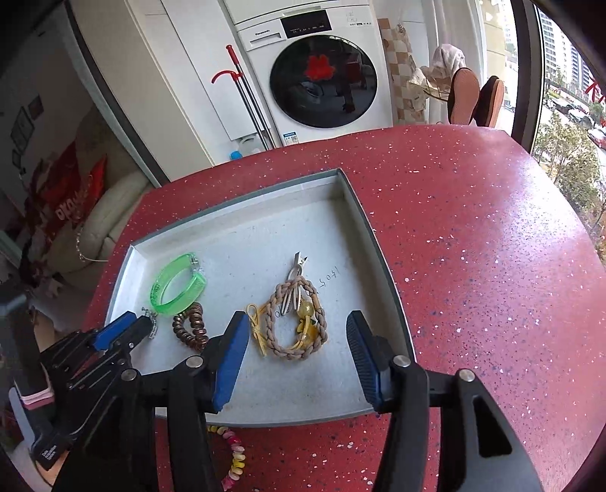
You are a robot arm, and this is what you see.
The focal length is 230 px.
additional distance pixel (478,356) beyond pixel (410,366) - 2 inches.
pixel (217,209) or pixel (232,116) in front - Pixel (217,209).
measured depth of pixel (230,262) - 9 inches.
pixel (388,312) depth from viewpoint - 6 inches.
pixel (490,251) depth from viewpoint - 6 inches.
